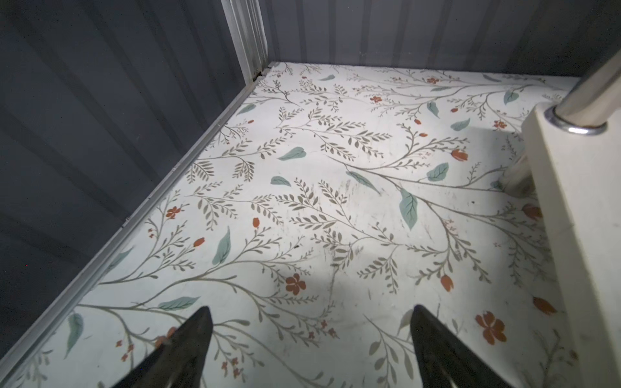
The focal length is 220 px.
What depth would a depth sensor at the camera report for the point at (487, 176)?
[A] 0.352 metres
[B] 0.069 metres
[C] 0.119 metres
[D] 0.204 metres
[D]
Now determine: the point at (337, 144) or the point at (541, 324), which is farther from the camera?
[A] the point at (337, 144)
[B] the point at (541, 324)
[A]
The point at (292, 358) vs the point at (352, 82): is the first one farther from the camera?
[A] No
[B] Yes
[A]
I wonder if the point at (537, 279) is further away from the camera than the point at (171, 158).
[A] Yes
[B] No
[B]
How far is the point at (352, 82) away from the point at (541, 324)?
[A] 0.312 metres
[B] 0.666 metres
[A]
